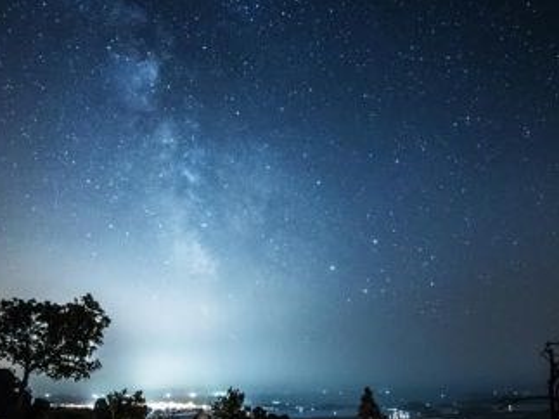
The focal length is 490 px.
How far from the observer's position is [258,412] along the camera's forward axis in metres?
43.7

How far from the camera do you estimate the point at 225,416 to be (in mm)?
44545

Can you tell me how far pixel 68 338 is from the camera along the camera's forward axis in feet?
149

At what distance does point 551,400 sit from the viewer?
9000 mm

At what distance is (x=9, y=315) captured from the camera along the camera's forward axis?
1737 inches

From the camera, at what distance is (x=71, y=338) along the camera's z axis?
45.5m

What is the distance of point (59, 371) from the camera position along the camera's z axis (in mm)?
44613

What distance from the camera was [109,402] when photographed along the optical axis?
3675 cm

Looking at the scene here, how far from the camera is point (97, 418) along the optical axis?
39.7 m
